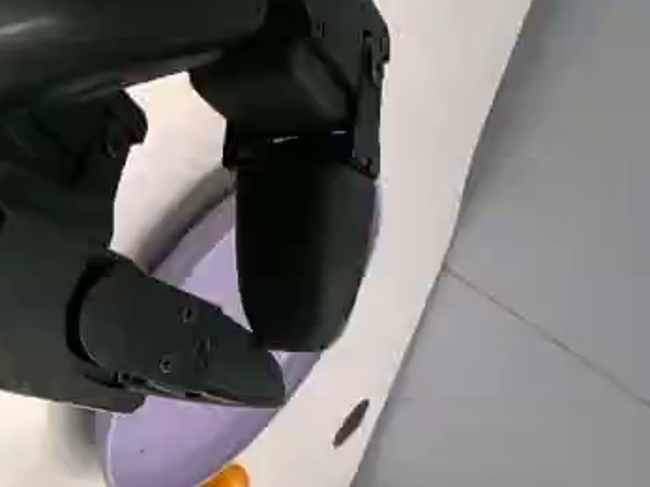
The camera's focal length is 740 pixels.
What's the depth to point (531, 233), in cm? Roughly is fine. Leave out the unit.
59
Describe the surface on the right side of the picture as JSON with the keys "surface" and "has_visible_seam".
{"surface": "grey tiled floor", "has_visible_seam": true}
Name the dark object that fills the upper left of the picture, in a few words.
a robotic gripper
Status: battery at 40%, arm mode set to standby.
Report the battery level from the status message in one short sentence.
The battery is at 40%.
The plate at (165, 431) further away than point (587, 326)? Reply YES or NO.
NO
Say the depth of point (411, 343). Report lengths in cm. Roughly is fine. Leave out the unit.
71
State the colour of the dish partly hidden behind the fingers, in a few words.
light purple
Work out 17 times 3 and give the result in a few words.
fifty-one
